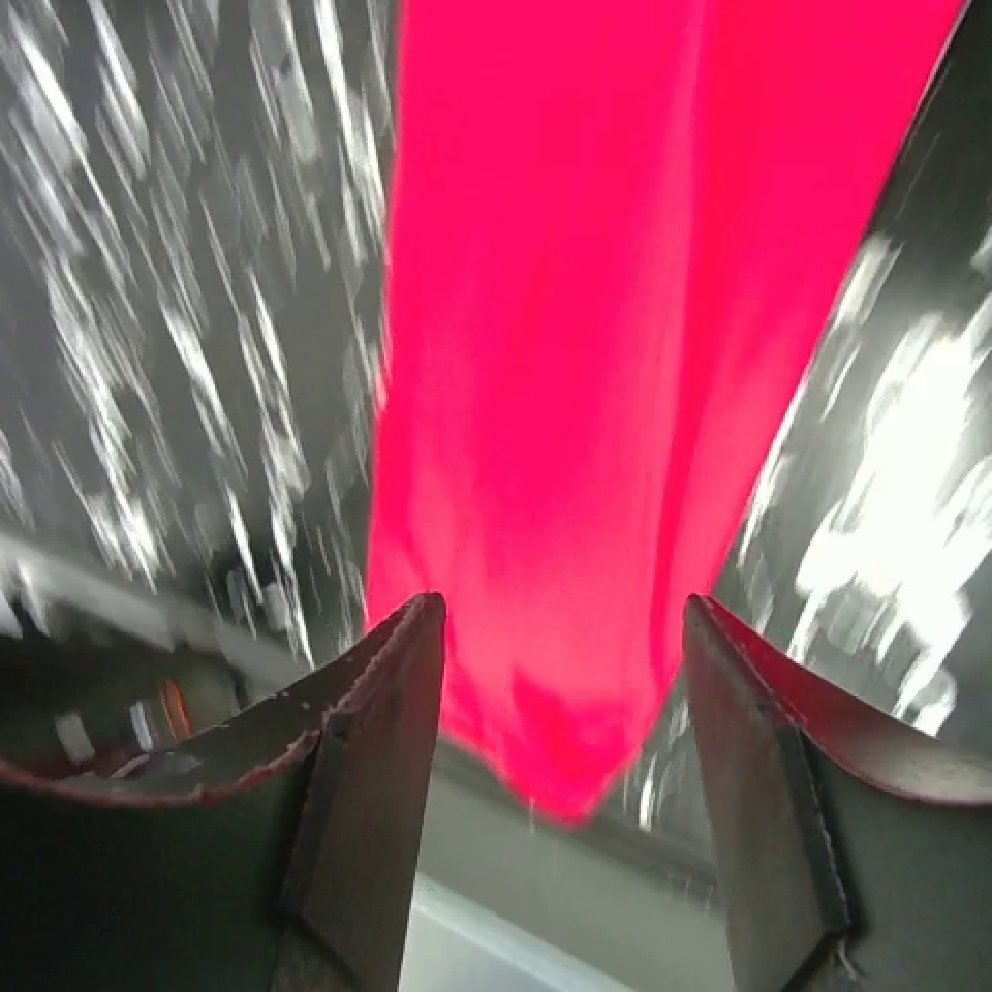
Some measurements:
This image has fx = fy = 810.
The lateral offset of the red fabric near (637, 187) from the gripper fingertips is 2.6 cm to the right.
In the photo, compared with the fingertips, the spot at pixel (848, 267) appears higher.
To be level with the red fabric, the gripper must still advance 18.5 cm.
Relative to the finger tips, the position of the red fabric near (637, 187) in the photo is higher.
